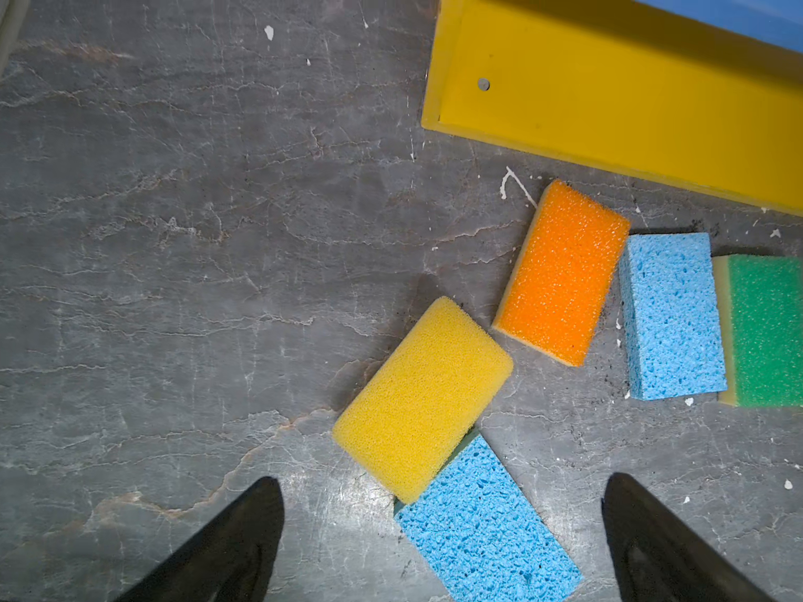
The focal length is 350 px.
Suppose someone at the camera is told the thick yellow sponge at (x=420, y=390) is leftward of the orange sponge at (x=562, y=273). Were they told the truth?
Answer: Yes.
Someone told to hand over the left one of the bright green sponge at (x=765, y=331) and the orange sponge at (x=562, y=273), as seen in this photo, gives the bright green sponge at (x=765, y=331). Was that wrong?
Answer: Yes.
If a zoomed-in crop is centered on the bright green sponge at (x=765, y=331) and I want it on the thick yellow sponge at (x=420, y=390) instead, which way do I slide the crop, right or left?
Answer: Left.
